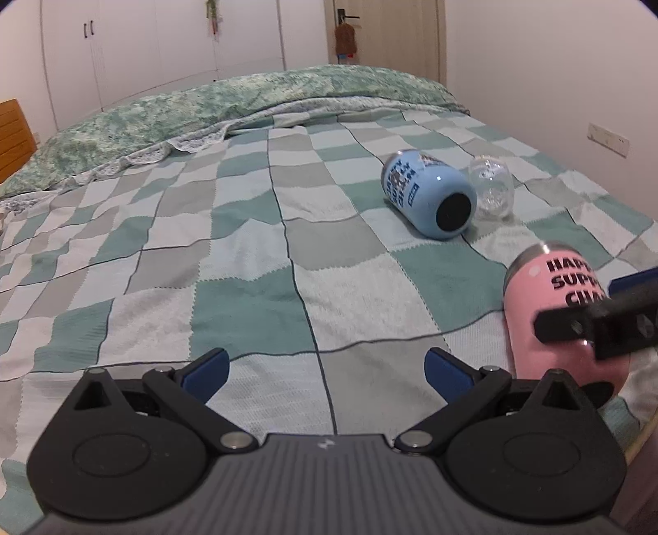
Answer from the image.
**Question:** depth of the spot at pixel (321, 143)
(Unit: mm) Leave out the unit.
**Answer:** 630

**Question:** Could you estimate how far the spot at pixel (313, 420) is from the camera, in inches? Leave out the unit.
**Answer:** 6.7

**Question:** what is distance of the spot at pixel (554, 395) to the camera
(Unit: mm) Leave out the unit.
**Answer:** 75

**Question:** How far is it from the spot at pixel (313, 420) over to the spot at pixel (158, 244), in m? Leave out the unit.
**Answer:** 0.311

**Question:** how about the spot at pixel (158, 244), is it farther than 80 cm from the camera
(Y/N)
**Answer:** N

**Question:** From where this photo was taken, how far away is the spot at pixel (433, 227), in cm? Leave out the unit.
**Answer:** 30.5

